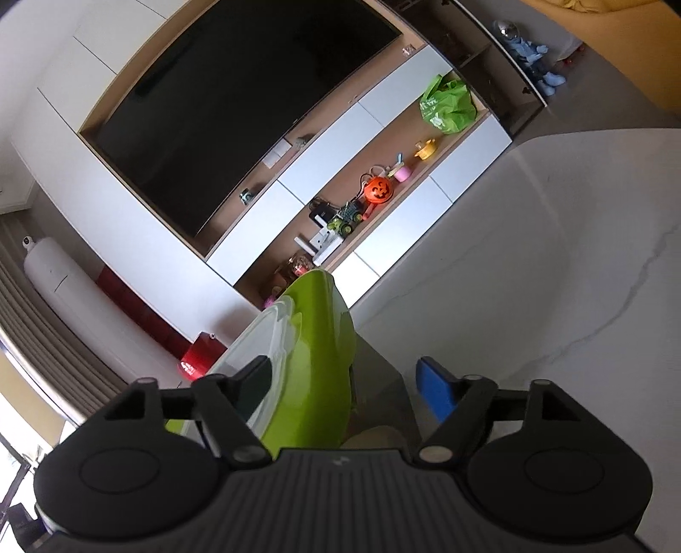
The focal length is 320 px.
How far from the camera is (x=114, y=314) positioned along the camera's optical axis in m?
1.56

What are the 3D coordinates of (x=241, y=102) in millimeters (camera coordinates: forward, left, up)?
(1399, 542, 992)

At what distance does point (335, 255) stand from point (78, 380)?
5.503 ft

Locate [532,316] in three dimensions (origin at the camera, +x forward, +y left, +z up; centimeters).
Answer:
(28.7, -19.4, -2.6)

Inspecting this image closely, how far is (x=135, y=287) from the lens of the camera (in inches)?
61.20

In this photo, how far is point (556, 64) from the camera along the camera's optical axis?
1552 millimetres

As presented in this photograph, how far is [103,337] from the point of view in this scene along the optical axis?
4.803 feet

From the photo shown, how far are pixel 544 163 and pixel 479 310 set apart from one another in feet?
1.04

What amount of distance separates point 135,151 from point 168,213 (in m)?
0.44

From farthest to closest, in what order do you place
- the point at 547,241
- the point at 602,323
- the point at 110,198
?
the point at 110,198 > the point at 547,241 > the point at 602,323

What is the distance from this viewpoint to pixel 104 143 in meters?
1.32

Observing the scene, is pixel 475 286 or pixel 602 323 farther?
pixel 475 286

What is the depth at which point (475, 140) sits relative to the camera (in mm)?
1496

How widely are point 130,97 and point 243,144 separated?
32.23 inches

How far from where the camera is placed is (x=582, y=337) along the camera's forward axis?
220 mm

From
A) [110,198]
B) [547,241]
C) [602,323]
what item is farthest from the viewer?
[110,198]

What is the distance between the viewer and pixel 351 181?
5.831 ft

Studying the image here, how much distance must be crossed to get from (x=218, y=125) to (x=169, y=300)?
100.3 cm

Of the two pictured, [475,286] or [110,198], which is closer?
[475,286]

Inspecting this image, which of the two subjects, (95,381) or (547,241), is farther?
(95,381)

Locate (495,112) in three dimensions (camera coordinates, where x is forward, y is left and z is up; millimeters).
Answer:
(1508, -896, 1058)

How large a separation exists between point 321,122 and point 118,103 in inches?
50.02

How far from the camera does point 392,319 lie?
0.50 meters
